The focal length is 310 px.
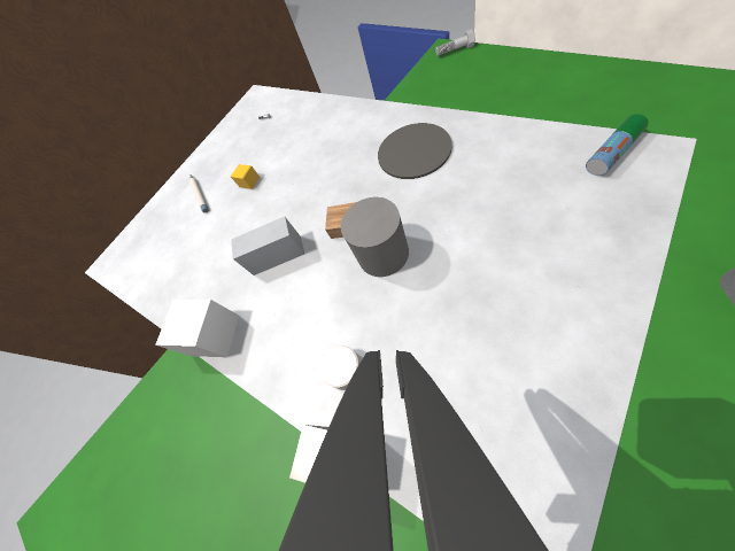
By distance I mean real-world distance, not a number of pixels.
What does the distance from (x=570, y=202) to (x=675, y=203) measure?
84mm

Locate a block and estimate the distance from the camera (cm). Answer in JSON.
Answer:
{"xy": [267, 246], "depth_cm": 34.0}

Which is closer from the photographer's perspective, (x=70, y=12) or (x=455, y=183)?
(x=455, y=183)

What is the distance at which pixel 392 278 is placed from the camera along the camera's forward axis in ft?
1.072

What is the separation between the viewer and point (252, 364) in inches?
12.73

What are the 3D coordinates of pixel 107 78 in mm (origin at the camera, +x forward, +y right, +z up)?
(484, -400, 303)

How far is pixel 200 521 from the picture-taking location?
0.883 feet

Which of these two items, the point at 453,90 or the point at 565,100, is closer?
the point at 565,100

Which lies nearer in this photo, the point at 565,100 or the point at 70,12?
the point at 565,100

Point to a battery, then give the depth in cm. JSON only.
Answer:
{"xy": [617, 145], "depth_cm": 30.6}

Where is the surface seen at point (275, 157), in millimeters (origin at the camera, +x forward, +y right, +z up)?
(467, -137, 175)

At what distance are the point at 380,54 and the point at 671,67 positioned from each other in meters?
1.447

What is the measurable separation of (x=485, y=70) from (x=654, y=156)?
9.43 inches

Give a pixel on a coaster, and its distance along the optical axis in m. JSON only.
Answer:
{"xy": [415, 150], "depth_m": 0.395}

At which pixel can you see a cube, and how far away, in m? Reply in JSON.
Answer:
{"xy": [198, 328], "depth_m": 0.302}

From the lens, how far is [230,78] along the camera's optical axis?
2.040ft

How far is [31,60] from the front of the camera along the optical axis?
419mm

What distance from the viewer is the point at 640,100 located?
13.72 inches

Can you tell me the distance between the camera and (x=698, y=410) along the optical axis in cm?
22.0

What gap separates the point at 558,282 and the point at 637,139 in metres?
0.189

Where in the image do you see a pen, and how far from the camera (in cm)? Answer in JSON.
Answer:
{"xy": [199, 194], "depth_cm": 46.0}

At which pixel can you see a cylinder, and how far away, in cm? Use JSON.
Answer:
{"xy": [376, 235], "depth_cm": 28.2}

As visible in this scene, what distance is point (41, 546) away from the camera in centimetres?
29.4
